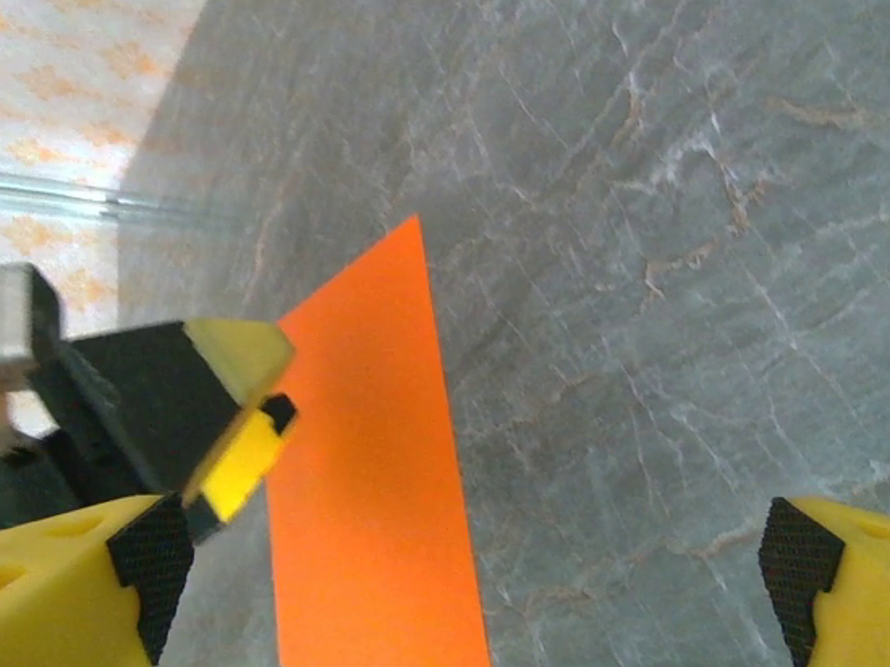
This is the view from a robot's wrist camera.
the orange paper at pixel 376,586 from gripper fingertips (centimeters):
21.3
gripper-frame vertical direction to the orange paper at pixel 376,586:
down
